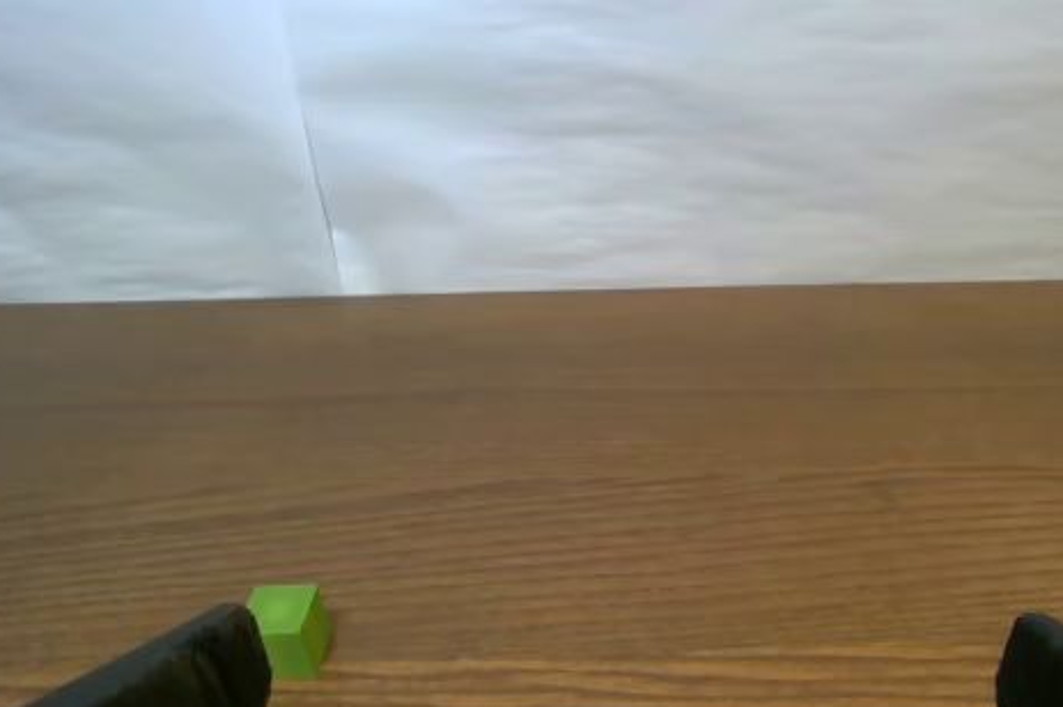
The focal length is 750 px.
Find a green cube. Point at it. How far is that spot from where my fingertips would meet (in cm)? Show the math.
Where the fingertips would meet: pixel (630, 651), depth: about 9.9 cm
Green cube: pixel (290, 630), depth: about 29.4 cm
Forward = object depth - fingertip depth = 29.4 - 9.9 = 19.5 cm
Right of the fingertips: about -13.3 cm
Down from the fingertips: about 5.2 cm
Total distance = sqrt(forward^2 + right^2 + down^2) = sqrt(19.5^2 + (-13.3)^2 + 5.2^2) = 24.2 cm
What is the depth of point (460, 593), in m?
0.34
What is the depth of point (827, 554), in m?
0.36
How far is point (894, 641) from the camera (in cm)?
31.5
